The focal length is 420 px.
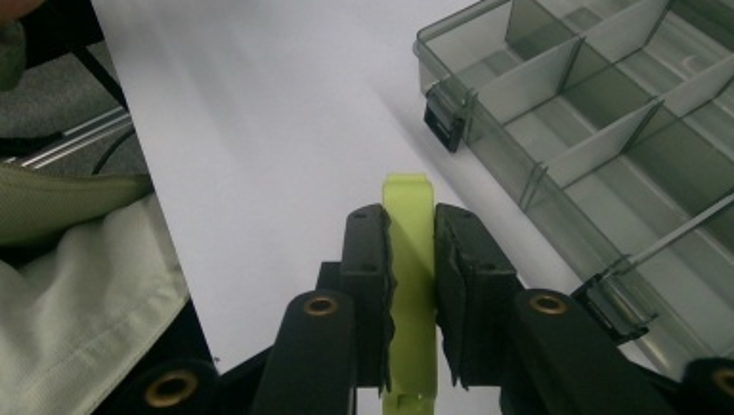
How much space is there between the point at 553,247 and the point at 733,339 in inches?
3.07

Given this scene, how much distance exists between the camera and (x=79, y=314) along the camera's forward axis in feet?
0.740

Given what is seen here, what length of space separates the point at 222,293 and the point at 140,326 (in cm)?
7.1

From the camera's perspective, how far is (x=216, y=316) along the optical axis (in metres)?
0.203

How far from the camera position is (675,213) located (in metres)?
0.194

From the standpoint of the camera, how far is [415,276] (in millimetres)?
91

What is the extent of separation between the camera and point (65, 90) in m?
1.260

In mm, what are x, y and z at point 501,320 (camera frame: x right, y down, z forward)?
(23, 19, 71)

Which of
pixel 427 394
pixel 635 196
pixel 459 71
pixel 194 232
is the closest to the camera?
pixel 427 394

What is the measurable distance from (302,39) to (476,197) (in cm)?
16.5

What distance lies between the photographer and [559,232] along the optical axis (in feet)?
0.593

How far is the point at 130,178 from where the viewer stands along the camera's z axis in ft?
1.127

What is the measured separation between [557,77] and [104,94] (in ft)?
4.472

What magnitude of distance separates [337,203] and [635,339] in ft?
0.487

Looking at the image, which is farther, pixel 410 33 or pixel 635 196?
pixel 410 33

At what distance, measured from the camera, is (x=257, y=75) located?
275 mm

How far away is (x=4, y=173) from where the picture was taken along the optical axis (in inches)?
9.92

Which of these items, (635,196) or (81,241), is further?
(81,241)

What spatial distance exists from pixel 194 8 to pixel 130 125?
3.190 feet

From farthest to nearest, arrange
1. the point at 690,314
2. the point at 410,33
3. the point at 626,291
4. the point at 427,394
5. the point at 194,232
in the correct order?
the point at 410,33 > the point at 194,232 > the point at 690,314 > the point at 626,291 > the point at 427,394

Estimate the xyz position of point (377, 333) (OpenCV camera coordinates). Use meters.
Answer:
(0.002, 0.021, 0.070)

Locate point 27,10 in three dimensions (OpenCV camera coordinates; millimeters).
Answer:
(-214, -125, 265)

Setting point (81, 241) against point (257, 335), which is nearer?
point (257, 335)
